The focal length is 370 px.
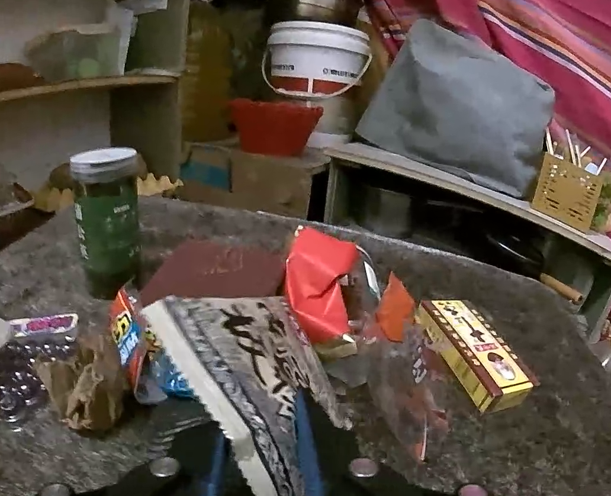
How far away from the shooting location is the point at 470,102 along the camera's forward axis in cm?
72.8

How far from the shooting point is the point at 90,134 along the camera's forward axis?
2.716 feet

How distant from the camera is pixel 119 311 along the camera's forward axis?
23.0 cm

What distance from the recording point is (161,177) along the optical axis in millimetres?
847

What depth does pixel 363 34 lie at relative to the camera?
2.992 feet

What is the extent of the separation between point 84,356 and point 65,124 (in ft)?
2.725

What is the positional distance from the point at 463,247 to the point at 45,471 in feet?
3.194

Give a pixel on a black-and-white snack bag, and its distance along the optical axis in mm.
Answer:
(255, 389), 99 mm

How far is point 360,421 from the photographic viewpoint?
0.687 ft

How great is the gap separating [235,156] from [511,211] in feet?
1.980

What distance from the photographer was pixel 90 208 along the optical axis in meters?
0.258

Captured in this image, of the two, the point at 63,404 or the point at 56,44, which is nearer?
the point at 63,404

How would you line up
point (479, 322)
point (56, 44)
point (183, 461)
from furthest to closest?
point (56, 44) → point (479, 322) → point (183, 461)

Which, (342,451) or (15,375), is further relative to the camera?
(15,375)

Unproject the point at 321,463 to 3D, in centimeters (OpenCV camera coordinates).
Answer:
(0.5, 5.0, 7.5)

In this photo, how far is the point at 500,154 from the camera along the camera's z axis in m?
0.726

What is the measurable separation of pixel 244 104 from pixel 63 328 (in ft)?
2.293

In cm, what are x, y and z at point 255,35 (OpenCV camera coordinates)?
(-13.4, -68.0, 100.6)
